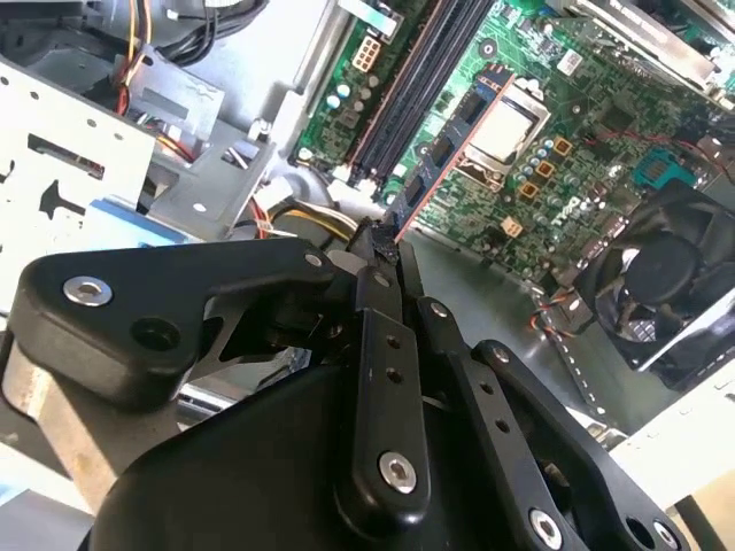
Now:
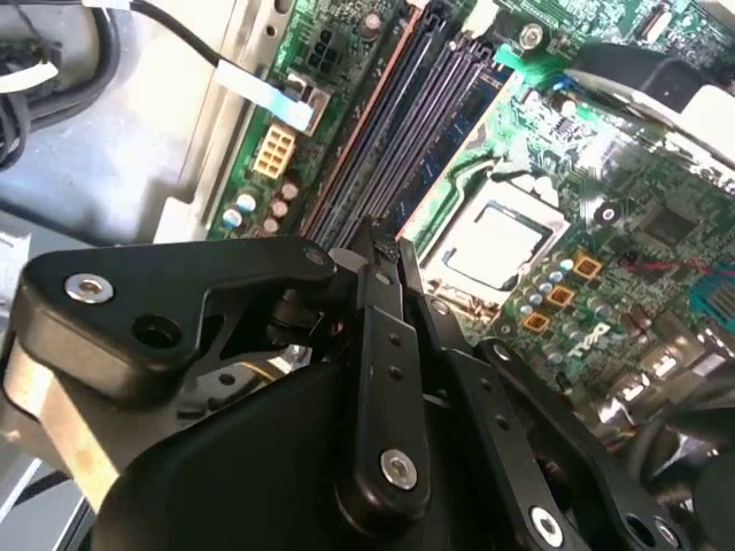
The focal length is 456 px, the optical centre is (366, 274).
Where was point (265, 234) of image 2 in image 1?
[352, 114]
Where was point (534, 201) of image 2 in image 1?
[527, 97]
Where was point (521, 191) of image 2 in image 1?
[519, 88]
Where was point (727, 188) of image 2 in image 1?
[639, 72]
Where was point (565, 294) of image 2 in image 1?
[548, 167]
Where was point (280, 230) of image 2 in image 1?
[364, 110]
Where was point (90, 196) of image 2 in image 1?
[232, 93]
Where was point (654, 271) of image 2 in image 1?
[608, 152]
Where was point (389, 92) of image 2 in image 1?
[439, 18]
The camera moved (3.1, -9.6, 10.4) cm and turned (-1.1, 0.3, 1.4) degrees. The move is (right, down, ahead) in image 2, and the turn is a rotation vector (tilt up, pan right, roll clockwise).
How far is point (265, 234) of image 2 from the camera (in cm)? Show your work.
In image 1: (352, 114)
Lens distortion: small
Corrected for the turn = (352, 114) rotated by (1.1, -0.3, -1.4) degrees = (345, 104)
Disparity in y = 104 - 234 = -130 px
Pixels from centre = 104 - 274 = -170 px
Depth = (focal length * move down - pixels from centre * move ahead) / disparity = (456 * (-9.6) - (-170) * 10.4) / (-130) = (-4377.6 - (-1768)) / (-130) = -2609.6 / (-130) = 20.1 cm
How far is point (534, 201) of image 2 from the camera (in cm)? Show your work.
In image 1: (527, 97)
Lens distortion: small
Corrected for the turn = (527, 97) rotated by (1.1, -0.3, -1.4) degrees = (521, 83)
Disparity in y = 83 - 201 = -118 px
Pixels from centre = 83 - 274 = -191 px
Depth = (focal length * move down - pixels from centre * move ahead) / disparity = (456 * (-9.6) - (-191) * 10.4) / (-118) = (-4377.6 - (-1986.4)) / (-118) = -2391.2 / (-118) = 20.3 cm
